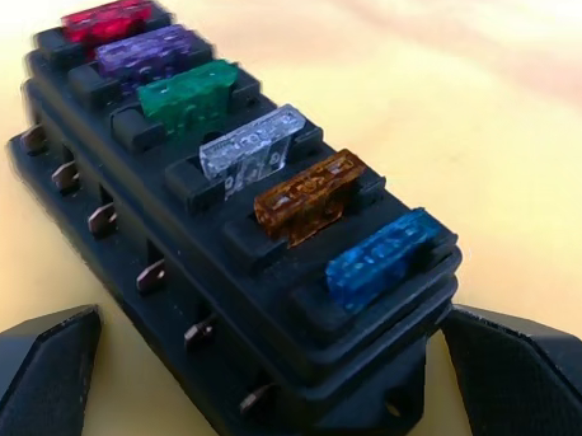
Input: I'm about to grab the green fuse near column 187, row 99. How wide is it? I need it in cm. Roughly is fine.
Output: 1 centimetre
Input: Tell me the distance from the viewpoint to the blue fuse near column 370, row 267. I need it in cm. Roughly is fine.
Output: 7 centimetres
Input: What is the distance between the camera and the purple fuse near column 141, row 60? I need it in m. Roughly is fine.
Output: 0.10 metres
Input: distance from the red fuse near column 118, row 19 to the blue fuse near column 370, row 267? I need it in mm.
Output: 77 millimetres
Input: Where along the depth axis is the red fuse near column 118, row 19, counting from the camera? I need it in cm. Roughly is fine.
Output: 11 centimetres
